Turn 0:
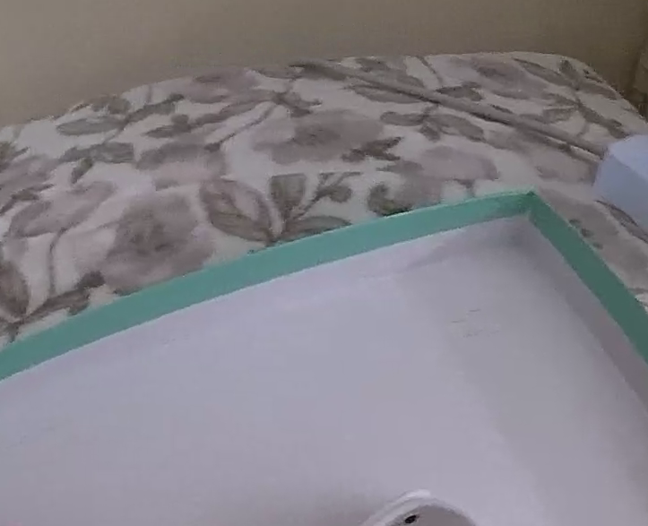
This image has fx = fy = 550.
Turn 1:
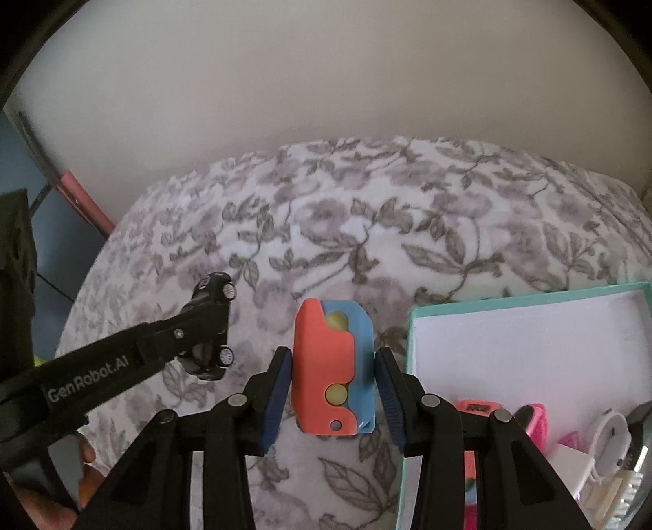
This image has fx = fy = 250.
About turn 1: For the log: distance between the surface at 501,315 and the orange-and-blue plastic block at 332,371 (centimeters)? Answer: ~13.8 cm
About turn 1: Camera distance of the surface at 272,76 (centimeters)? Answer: ~31.5 cm
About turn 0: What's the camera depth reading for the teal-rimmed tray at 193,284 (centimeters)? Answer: ~20.4 cm
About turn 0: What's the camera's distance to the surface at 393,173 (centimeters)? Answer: ~28.4 cm
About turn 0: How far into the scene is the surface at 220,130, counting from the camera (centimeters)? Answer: ~34.3 cm
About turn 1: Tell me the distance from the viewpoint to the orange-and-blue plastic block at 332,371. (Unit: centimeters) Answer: ~11.4 cm
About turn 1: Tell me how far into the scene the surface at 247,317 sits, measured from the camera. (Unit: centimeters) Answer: ~23.6 cm
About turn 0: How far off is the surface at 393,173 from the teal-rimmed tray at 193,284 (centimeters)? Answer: ~12.8 cm
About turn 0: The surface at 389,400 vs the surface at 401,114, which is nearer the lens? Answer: the surface at 389,400
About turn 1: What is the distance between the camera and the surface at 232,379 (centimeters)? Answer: ~20.5 cm
